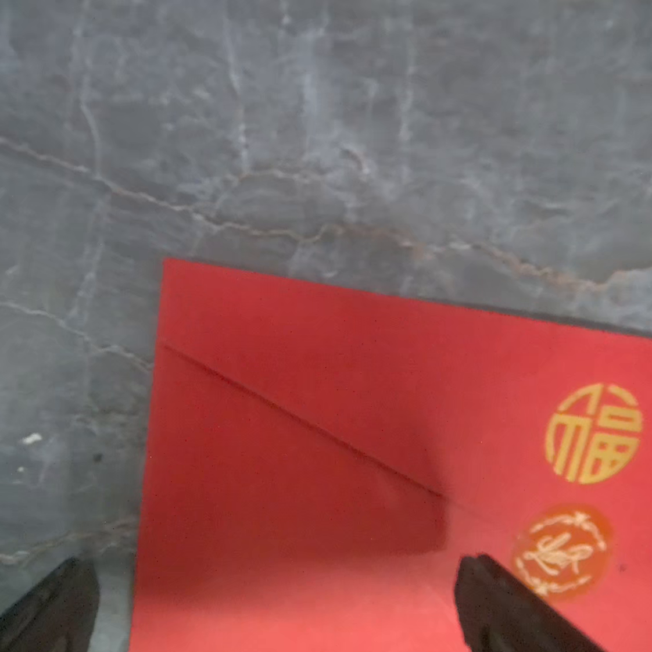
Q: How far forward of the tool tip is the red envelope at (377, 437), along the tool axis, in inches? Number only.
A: 0.6
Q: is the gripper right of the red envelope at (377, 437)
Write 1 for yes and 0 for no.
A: 0
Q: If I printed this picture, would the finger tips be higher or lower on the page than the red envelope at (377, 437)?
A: lower
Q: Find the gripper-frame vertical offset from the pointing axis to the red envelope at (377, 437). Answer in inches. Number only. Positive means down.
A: -1.1
